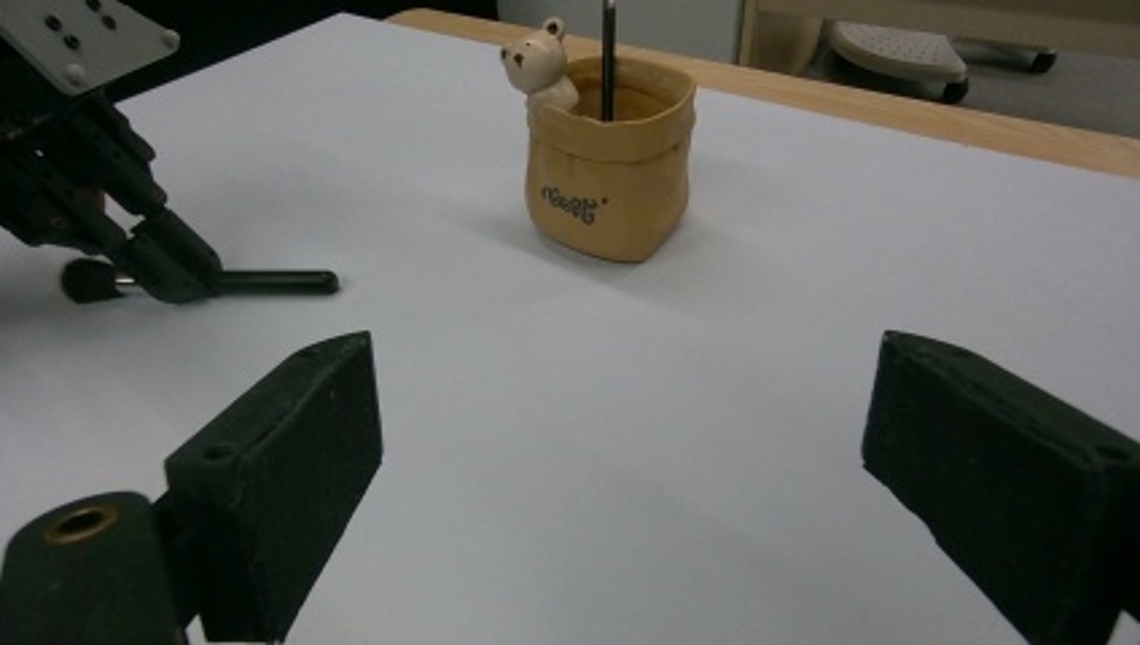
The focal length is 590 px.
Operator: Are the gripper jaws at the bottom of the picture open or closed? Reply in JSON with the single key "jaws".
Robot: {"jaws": "open"}
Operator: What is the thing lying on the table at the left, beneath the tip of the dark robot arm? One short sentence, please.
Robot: It is a dark-handled brush with a fluffy black head.
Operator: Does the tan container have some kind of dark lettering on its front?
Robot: Yes, it does.
Operator: Looking at the picture, what's the actual width of the holder at pixel (611, 167) in m?
Robot: 0.075
Operator: How far is the holder at pixel (611, 167) from where the picture was taken in m?
Robot: 0.256
